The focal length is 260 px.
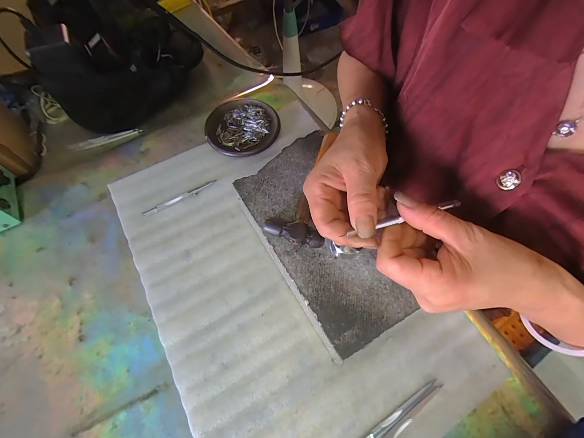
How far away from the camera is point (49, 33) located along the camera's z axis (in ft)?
1.17

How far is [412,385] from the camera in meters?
0.28

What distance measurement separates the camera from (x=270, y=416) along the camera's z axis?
26.8 cm

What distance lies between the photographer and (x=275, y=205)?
0.30m

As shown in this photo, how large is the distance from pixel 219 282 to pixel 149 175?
195mm

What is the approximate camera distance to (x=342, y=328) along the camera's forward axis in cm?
25.0

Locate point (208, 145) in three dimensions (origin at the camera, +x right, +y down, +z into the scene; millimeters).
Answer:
(-129, -113, 401)

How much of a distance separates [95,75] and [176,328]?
37.5 centimetres

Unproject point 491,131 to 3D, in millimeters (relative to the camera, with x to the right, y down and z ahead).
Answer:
(147, -65, 190)

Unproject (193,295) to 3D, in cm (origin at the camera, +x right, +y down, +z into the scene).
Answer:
(-12.0, 9.3, 31.6)

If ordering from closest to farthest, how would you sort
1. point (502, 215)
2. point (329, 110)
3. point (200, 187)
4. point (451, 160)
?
point (502, 215) → point (451, 160) → point (200, 187) → point (329, 110)

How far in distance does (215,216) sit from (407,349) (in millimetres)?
289

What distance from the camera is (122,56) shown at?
0.47m

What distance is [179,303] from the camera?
0.31 m

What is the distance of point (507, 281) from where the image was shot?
17.0cm

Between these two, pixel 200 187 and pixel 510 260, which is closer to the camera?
pixel 510 260

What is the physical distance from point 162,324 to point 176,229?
0.12 m

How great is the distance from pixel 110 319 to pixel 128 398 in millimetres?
89

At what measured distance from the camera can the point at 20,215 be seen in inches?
14.10

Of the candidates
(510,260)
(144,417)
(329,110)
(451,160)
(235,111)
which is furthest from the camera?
(329,110)

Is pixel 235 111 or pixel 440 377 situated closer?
pixel 440 377
